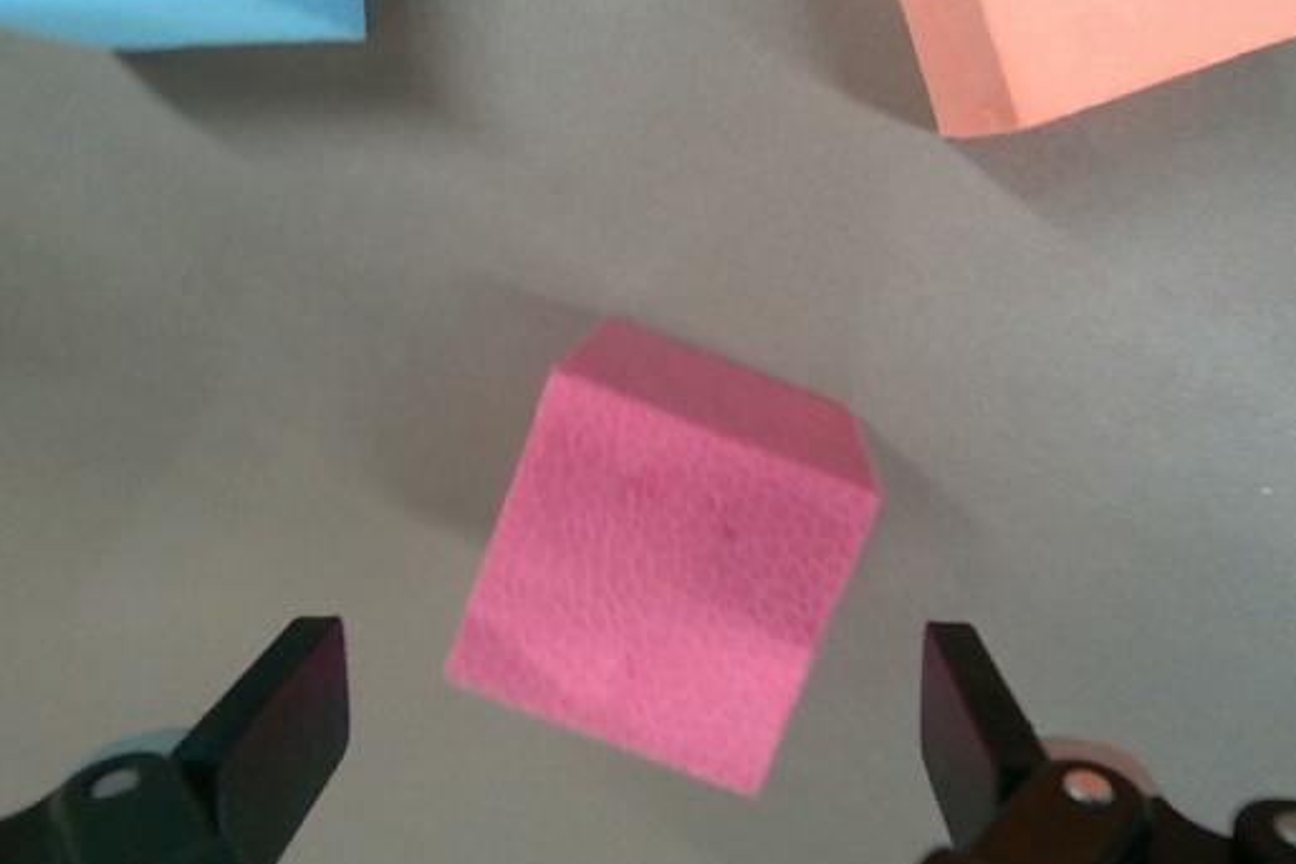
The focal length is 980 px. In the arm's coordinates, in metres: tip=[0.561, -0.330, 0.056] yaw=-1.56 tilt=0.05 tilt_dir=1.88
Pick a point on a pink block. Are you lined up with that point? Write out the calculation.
Pink block: at (683, 524)
Where the gripper would land: (636, 664)
Error right in the picture ≈ 0.008 m
Error up in the picture ≈ 0.025 m
Picture right, in the arm's axes = (cos(yaw), sin(yaw)) = (cos(-1.56), sin(-1.56)) = (0.011, -1.000)
Picture up, in the arm's axes = (-sin(yaw), cos(yaw)) = (1.000, 0.011)
Move = error right · picture right + error up · picture up = 0.008 · (0.011, -1.000) + 0.025 · (1.000, 0.011) = (0.025, -0.008) m
Goal = tip + move = (0.561, -0.330) + (0.025, -0.008) = (0.586, -0.338) m
Length of the move = √(0.025² + (-0.008)²) = 0.026 m
Lined up (within 0.02 m)? 0.026 ≥ 0.02, so no
